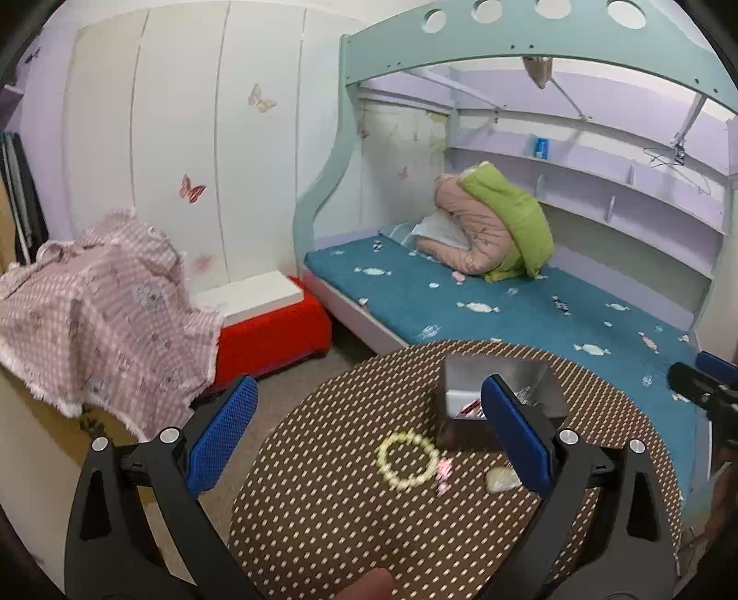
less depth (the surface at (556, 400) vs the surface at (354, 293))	The surface at (556, 400)
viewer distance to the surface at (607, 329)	90.0 cm
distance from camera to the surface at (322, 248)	153.4 cm
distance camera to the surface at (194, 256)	112.3 cm
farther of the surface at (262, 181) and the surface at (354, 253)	The surface at (354, 253)
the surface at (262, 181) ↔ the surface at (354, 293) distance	69.2 cm
